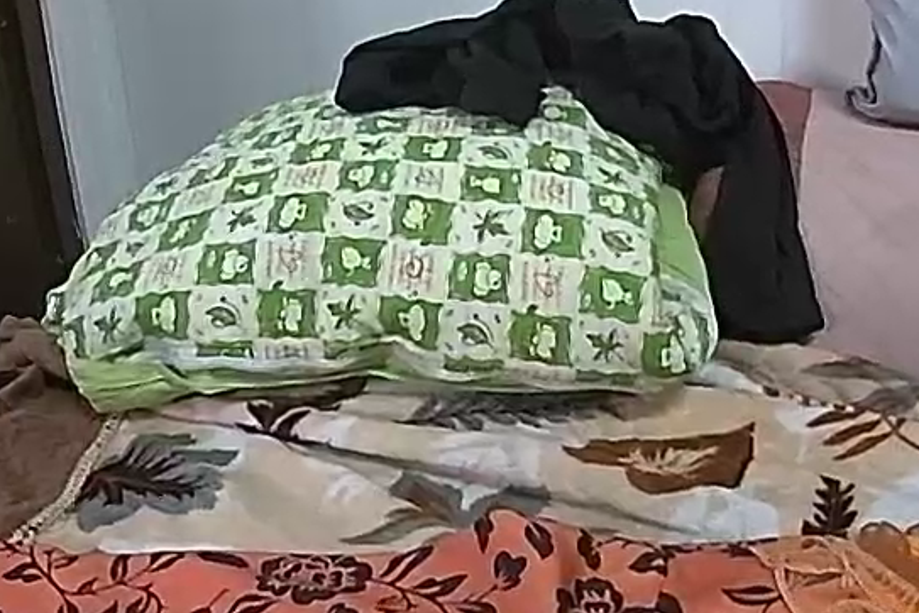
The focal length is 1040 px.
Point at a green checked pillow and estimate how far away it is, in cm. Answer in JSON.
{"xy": [317, 244], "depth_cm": 76.2}
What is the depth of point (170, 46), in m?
1.273
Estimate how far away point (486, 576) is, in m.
0.614
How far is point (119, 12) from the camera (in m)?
1.275
